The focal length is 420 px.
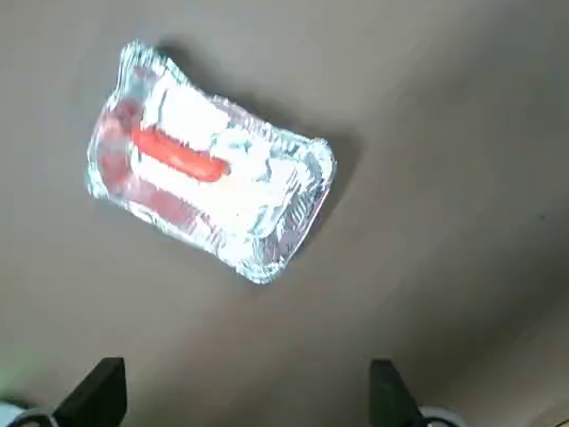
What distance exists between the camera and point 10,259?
49.3 centimetres

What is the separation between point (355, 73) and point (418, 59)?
59mm

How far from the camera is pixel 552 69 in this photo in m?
0.388

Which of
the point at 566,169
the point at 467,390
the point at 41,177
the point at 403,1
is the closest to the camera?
the point at 403,1

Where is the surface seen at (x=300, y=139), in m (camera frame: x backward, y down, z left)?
(-0.376, -0.066, -0.014)

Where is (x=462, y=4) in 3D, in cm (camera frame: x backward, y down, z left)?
(-37.8, -18.5, -15.8)

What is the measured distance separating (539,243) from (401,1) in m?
0.280

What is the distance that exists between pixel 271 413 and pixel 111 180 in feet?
1.168

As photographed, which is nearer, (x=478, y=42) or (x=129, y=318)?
(x=478, y=42)

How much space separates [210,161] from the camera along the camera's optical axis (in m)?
0.427

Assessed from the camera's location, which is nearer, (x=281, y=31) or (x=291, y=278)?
(x=281, y=31)

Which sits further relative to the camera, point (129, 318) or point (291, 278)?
point (129, 318)

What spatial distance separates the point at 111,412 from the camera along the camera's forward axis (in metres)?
0.126

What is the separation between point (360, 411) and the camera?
52.1cm

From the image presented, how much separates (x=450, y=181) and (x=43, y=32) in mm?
434

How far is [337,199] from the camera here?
440 millimetres

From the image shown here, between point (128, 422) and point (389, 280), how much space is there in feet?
1.344

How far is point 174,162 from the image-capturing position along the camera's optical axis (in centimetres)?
42.9

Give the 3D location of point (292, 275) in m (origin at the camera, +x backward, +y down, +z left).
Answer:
(-0.471, 0.071, -0.009)

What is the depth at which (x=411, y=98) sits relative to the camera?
1.328 feet

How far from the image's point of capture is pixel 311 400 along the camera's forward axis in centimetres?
52.2

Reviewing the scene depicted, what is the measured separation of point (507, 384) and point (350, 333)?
200mm

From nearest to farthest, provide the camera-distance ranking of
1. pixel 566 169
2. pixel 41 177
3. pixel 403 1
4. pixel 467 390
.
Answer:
1. pixel 403 1
2. pixel 566 169
3. pixel 41 177
4. pixel 467 390
